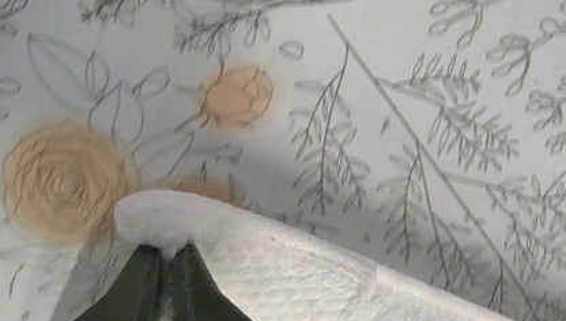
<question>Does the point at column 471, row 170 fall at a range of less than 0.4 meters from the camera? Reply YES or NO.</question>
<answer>YES.</answer>
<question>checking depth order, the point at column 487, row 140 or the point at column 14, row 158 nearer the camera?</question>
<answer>The point at column 14, row 158.</answer>
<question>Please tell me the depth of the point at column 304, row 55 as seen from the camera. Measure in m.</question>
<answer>Roughly 0.174 meters.</answer>
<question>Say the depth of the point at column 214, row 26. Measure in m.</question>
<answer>Roughly 0.164 meters.</answer>
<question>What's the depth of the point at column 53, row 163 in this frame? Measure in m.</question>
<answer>Roughly 0.164 meters.</answer>
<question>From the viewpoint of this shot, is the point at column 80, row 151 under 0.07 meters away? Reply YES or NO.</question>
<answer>NO.</answer>
